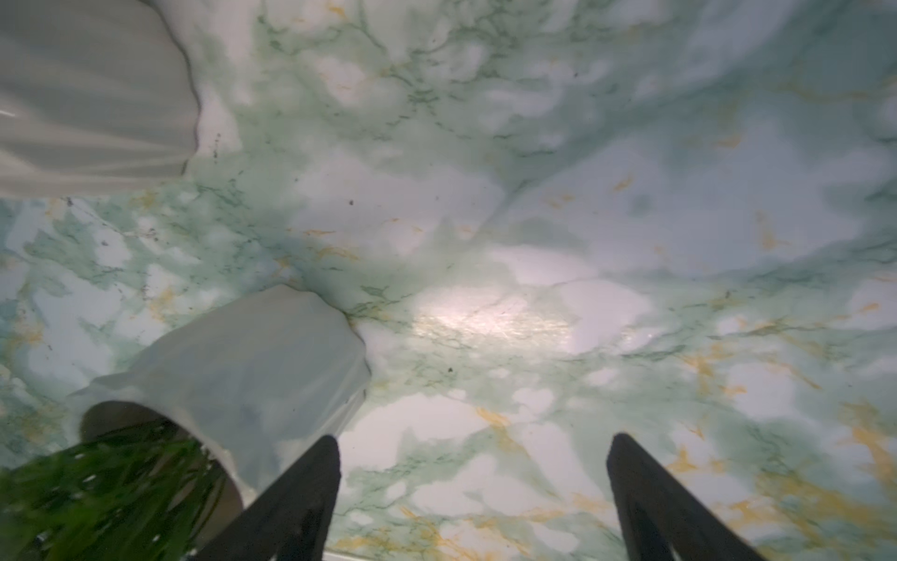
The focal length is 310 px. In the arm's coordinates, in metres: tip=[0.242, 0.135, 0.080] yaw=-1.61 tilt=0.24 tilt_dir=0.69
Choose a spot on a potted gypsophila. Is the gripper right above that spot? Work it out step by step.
Potted gypsophila: at (250, 382)
Spot straight below the gripper: (490, 335)
Offset right in the picture ≈ -0.093 m
Offset up in the picture ≈ -0.001 m
Picture right, in the arm's axes = (cos(yaw), sin(yaw)) = (cos(-1.61), sin(-1.61)) = (-0.039, -0.999)
Picture up, in the arm's axes = (-sin(yaw), cos(yaw)) = (0.999, -0.039)
Move = offset right × picture right + offset up × picture up = -0.093 × (-0.039, -0.999) + (-0.001) × (0.999, -0.039) = (0.003, 0.093) m
Goal = tip + move = (0.242, 0.135) + (0.003, 0.093) = (0.245, 0.228) m
Distance to move = √(0.003² + 0.093²) = 0.093 m
Lined up (within 0.02 m)? 0.093 ≥ 0.02, so no
